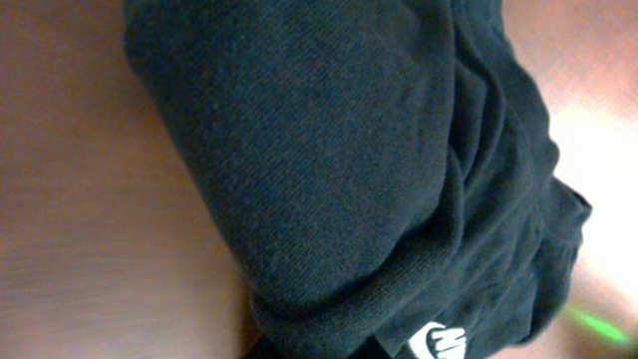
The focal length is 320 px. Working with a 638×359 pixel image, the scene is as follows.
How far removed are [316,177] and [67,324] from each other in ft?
0.325

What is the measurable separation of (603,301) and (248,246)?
1.206 feet

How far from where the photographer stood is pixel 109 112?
0.327 ft

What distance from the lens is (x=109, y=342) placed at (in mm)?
110

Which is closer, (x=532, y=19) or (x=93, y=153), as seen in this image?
(x=93, y=153)

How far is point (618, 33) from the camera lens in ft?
0.749

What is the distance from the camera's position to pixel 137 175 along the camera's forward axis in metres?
0.106

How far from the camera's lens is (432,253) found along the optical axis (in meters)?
0.091

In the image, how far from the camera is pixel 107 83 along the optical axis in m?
0.098

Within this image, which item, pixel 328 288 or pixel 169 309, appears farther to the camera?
pixel 169 309

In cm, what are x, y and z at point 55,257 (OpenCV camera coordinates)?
(-8.2, 2.4, 9.9)

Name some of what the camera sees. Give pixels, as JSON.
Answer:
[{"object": "black garment", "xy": [339, 170]}]

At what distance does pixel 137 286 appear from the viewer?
0.366 feet

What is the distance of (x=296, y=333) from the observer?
2.54 inches

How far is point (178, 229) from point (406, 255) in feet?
0.258

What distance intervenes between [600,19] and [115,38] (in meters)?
0.284

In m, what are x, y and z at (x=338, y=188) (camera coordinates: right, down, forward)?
(0.004, 0.002, 0.075)

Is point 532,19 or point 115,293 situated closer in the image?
point 115,293
